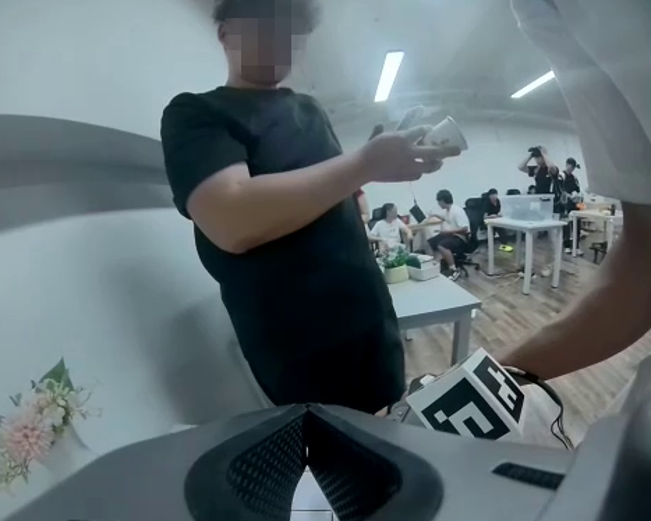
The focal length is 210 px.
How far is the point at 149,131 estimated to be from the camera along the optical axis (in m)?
0.432

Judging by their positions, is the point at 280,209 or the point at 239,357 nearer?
the point at 280,209

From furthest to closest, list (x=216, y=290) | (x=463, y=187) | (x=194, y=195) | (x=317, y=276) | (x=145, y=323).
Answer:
(x=463, y=187)
(x=216, y=290)
(x=145, y=323)
(x=317, y=276)
(x=194, y=195)

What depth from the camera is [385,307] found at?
1.517 ft

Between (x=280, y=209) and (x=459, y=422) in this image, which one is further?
(x=280, y=209)

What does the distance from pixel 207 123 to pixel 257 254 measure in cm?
25.4

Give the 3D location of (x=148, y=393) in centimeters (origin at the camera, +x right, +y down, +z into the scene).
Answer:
(-48.6, 34.7, 38.6)

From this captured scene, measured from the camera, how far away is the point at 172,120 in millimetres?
308

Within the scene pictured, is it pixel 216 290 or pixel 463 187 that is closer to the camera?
pixel 216 290

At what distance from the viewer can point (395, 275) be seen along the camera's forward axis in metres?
0.989

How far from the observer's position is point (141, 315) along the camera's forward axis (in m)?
0.454

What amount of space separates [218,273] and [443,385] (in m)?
0.395

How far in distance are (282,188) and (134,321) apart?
53.8cm

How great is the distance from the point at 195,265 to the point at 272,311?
55.9 cm

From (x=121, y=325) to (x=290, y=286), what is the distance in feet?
1.553

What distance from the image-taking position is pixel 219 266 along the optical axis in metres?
0.369

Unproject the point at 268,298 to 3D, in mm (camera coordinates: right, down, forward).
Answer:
(-104, 69, 368)

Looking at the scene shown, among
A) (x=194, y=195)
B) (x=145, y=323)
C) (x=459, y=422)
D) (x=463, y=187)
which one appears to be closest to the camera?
(x=459, y=422)

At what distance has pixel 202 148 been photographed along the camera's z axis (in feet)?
0.987

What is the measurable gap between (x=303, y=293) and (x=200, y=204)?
0.753 feet

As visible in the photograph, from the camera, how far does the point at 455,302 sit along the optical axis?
27.35 inches

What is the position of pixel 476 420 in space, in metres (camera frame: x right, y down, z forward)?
(0.109, 0.105, 0.104)

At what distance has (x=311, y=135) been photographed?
1.417 feet
